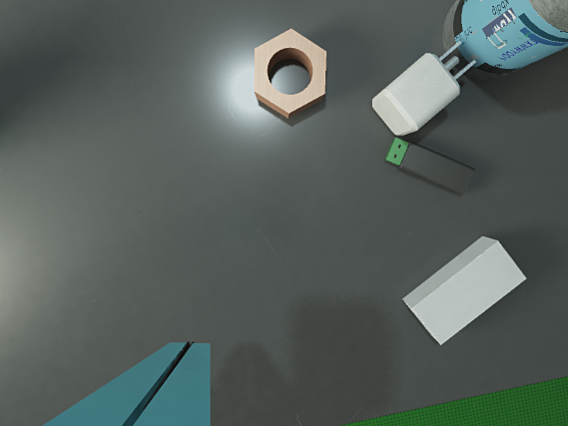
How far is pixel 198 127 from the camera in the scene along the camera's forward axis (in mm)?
241

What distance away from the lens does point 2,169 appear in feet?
0.80

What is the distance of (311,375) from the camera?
255 millimetres

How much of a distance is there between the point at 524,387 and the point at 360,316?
3.348 feet

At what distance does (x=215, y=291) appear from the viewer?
0.25 meters

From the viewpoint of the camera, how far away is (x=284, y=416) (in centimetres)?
25.7

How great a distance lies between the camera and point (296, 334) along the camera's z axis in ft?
0.83

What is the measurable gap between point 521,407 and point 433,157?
1079 millimetres

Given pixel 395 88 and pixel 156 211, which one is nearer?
pixel 395 88

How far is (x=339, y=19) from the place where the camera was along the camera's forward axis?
0.774ft

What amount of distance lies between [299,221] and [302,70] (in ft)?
0.29

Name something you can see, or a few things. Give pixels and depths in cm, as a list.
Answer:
- charger (419, 93): 20.4 cm
- block (464, 288): 23.1 cm
- nut (297, 52): 22.3 cm
- plug (430, 166): 23.5 cm
- bottle (524, 20): 16.9 cm

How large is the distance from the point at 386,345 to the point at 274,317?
0.242 feet

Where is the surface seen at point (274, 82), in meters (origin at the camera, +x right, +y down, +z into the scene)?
(-0.006, -0.077, 0.239)

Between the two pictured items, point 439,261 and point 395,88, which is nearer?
point 395,88

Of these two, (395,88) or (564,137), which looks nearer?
(395,88)

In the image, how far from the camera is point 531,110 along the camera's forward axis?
24.1 cm

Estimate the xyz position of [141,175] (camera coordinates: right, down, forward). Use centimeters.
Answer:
(-8.5, -2.3, 24.3)
